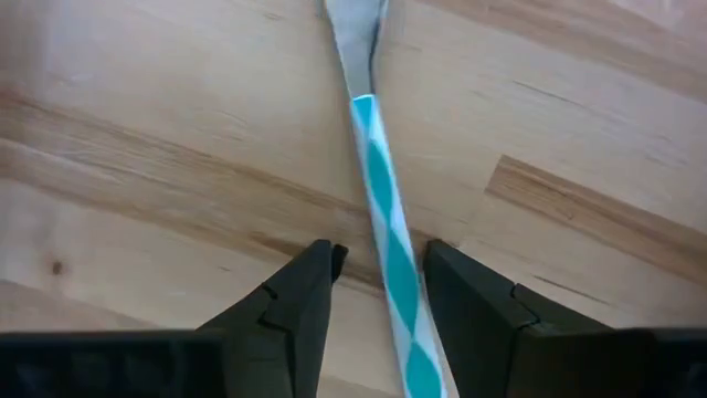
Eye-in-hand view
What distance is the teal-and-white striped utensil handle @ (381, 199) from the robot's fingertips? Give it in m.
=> 0.023 metres
